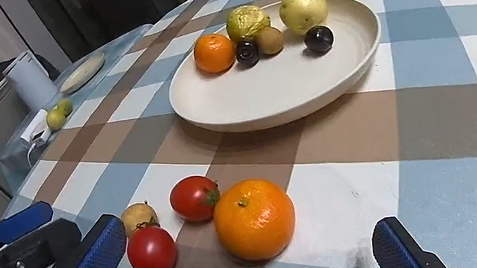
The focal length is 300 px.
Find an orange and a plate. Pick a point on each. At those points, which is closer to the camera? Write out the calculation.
Orange: at (254, 212), depth ~ 13.9 cm
Plate: at (84, 72), depth ~ 91.7 cm
Depths: 13.9 < 91.7
Closer to the camera: orange
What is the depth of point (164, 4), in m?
2.152
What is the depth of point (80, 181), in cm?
28.9
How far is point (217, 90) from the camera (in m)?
0.287
